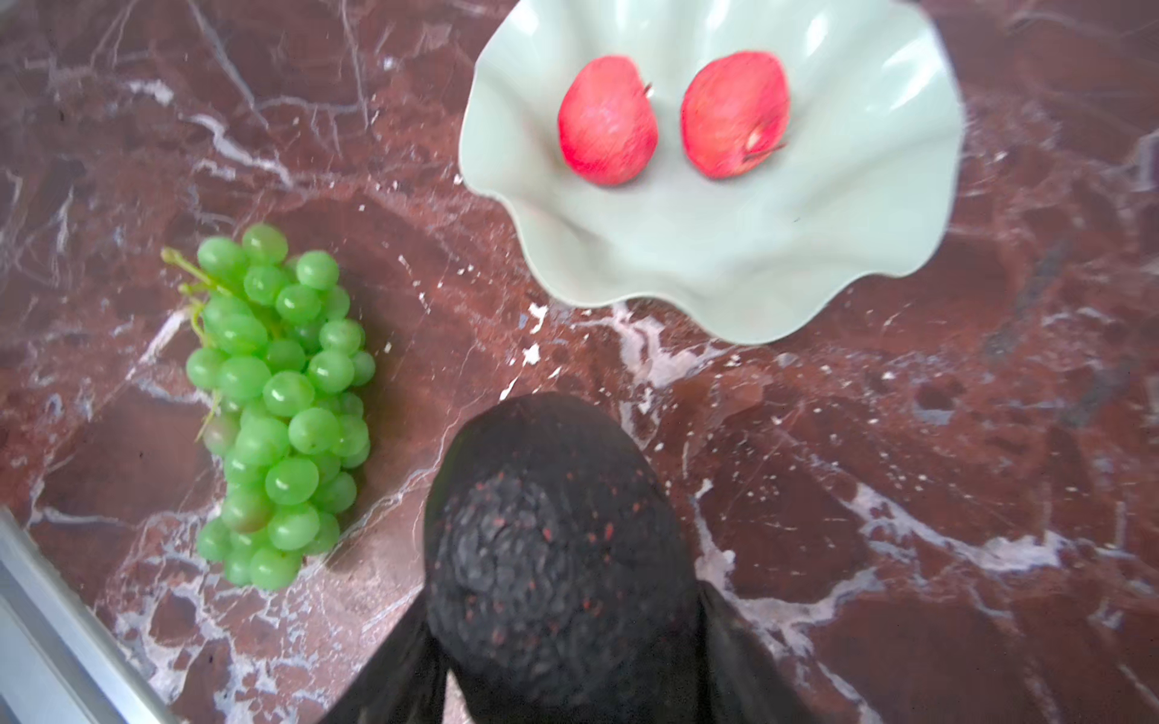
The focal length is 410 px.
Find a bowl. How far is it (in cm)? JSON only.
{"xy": [750, 247], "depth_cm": 22.9}
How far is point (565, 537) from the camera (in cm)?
6.9
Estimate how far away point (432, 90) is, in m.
0.296
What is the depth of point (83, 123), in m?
0.313
